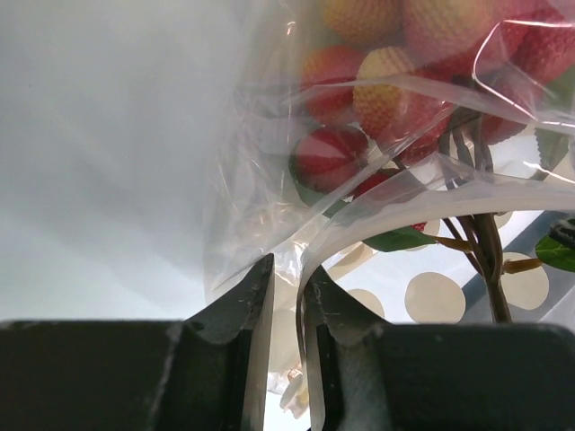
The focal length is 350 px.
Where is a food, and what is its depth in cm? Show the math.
Position in the image: (328, 157)
Edge pixels: (297, 178), (363, 134)
Apparent size = √((363 − 297)² + (178 − 134)²) = 79 px
Physical size ≈ 3.5 cm
Depth = focal length × physical size ÷ apparent size = 350 × 3.5 ÷ 79 = 15.5 cm
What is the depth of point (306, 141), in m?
0.158
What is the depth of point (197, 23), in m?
0.134
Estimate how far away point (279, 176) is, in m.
0.168
